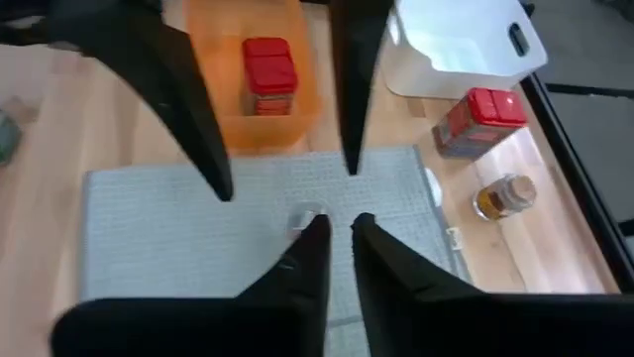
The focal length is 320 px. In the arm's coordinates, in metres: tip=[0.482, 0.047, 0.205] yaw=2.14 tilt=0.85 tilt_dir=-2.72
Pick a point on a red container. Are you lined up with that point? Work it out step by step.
Red container: at (267, 72)
Going straight down, the gripper lands at: (287, 301)
Error right in the picture ≈ -0.036 m
Error up in the picture ≈ 0.189 m
Picture right, in the arm's axes = (cos(yaw), sin(yaw)) = (cos(2.14), sin(2.14)) = (-0.539, 0.842)
Picture up, in the arm's axes = (-sin(yaw), cos(yaw)) = (-0.842, -0.539)
Move = error right × picture right + error up × picture up = -0.036 × (-0.539, 0.842) + 0.189 × (-0.842, -0.539) = (-0.140, -0.132) m
Target = tip + move = (0.482, 0.047) + (-0.140, -0.132) = (0.342, -0.085) m
Distance to move = √((-0.140)² + (-0.132)²) = 0.192 m
Lined up (within 0.02 m)? 0.192 ≥ 0.02, so no
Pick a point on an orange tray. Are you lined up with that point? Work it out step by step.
Orange tray: at (308, 99)
Going straight down, the gripper lands at: (287, 301)
Error right in the picture ≈ 0.007 m
Error up in the picture ≈ 0.185 m
Picture right, in the arm's axes = (cos(yaw), sin(yaw)) = (cos(2.14), sin(2.14)) = (-0.539, 0.842)
Picture up, in the arm's axes = (-sin(yaw), cos(yaw)) = (-0.842, -0.539)
Move = error right × picture right + error up × picture up = 0.007 × (-0.539, 0.842) + 0.185 × (-0.842, -0.539) = (-0.160, -0.094) m
Target = tip + move = (0.482, 0.047) + (-0.160, -0.094) = (0.322, -0.047) m
Distance to move = √((-0.160)² + (-0.094)²) = 0.186 m
Lined up (within 0.02 m)? 0.186 ≥ 0.02, so no
